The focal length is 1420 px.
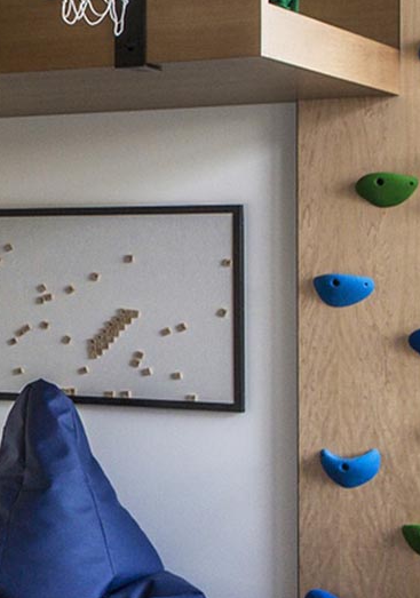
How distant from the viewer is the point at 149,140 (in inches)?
171

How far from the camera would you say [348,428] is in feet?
13.2

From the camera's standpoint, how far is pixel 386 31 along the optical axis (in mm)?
3942

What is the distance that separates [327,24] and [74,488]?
1495 mm

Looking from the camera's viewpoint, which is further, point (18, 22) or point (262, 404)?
point (262, 404)

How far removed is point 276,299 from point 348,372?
1.06 feet

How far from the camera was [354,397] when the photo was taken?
13.2 ft

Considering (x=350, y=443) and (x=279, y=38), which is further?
(x=350, y=443)

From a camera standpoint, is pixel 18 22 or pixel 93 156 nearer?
pixel 18 22

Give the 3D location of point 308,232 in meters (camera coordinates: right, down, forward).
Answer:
(0.28, -0.19, 4.08)

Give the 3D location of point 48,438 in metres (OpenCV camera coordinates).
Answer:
(-0.46, 0.40, 4.14)

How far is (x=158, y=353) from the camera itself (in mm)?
4353

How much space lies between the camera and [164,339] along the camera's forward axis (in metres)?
4.34

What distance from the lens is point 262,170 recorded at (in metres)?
4.18

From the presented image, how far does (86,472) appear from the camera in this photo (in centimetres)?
417

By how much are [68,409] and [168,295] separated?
455 millimetres

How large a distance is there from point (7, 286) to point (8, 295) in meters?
0.03

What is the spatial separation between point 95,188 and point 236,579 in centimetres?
127

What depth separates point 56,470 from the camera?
4101 millimetres

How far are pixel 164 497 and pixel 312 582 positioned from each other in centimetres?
55

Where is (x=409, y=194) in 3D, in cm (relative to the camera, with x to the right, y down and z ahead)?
(56, -29, 393)
